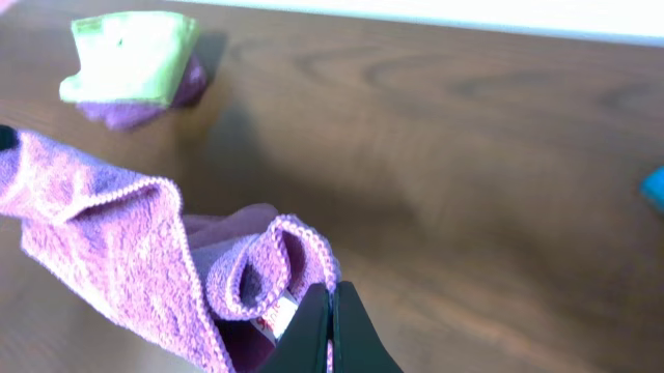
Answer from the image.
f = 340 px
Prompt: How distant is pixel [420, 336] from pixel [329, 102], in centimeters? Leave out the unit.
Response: 26.0

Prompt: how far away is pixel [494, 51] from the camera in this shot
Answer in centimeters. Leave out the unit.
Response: 37.7

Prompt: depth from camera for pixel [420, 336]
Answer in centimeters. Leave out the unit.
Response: 25.9

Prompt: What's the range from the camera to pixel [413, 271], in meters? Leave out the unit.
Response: 0.283

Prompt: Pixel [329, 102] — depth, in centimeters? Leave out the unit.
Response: 38.9

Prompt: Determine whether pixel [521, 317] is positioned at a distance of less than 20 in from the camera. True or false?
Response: true

